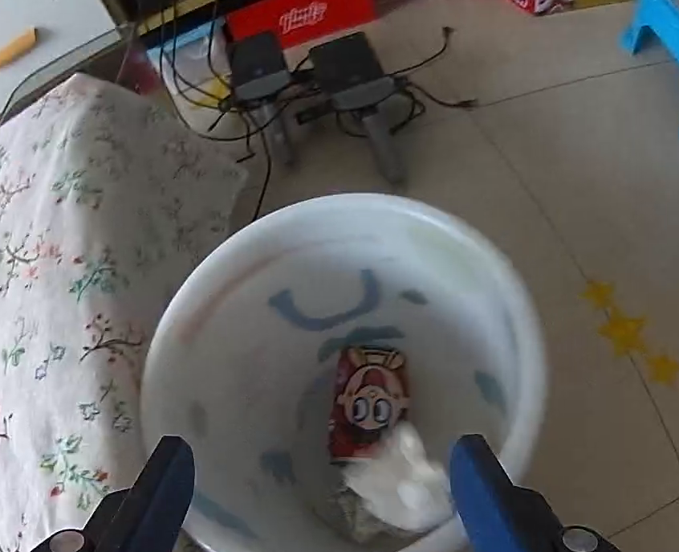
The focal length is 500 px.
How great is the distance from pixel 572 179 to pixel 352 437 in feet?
1.581

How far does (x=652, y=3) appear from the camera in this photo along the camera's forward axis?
2.003 ft

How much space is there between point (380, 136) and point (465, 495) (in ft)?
1.934

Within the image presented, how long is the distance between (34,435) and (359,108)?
540 mm

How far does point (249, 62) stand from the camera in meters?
0.698

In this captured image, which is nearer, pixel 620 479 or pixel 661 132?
pixel 620 479

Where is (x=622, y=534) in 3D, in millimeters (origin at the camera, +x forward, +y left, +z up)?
(380, -282, -246)

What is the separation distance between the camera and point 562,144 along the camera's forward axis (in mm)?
645

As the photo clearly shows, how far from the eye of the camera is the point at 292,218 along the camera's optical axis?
259 millimetres

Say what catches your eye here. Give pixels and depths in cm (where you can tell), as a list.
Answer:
- red snack wrapper [367,395]: 33.7 cm
- crumpled white tissue [404,484]

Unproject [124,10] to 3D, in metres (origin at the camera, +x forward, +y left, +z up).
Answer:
(0.688, 0.352, 0.453)

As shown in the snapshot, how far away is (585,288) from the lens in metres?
0.527

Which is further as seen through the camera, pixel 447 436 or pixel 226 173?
pixel 226 173

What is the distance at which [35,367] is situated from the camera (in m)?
0.232

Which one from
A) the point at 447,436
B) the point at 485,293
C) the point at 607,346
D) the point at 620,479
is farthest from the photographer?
the point at 607,346

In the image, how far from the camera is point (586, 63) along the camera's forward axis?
2.393 feet

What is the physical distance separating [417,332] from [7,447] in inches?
10.72

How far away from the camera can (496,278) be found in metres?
0.210
